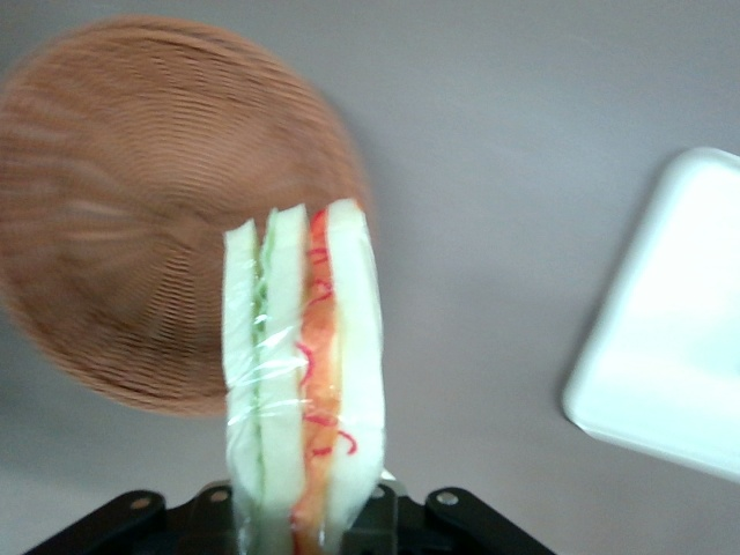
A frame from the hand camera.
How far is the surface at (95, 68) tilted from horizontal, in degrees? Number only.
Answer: 43
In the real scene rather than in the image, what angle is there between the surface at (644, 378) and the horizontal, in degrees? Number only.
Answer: 0
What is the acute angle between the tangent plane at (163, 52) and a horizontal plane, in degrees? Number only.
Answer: 48
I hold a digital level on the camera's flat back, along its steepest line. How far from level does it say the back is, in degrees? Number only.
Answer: 12
